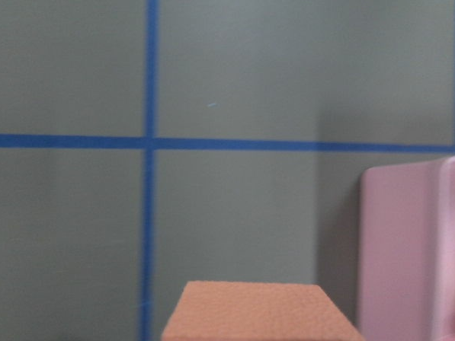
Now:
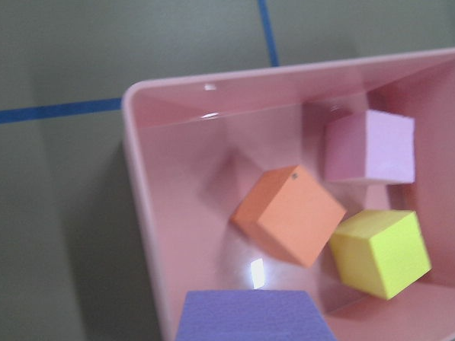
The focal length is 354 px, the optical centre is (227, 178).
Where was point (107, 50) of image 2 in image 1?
[373, 97]
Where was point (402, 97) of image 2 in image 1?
out of view
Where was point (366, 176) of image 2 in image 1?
out of view
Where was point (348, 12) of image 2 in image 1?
out of view
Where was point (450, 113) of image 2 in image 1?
out of view
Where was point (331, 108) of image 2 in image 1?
out of view
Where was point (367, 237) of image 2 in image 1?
out of view
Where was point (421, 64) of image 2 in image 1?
out of view
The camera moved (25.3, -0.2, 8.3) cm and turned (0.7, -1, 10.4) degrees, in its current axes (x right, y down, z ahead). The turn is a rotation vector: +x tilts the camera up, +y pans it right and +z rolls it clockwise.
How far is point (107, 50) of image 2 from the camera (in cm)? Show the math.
In image 1: (373, 97)
Lens distortion: small
Without the rotation = (373, 97) rotated by (-0.7, 1, -10.4) degrees = (363, 75)
Shift in x = 363 - 107 = 256 px
Pixels from centre = 363 - 227 = 136 px
Depth = (focal length * move right - pixels from centre * move ahead) / shift = (354 * 25.3 - 136 * 8.3) / 256 = (8956.2 - 1128.8) / 256 = 7827.4 / 256 = 30.6 cm
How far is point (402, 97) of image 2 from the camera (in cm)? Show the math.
In image 1: out of view, so can't triangulate
Estimated depth: about 39.3 cm
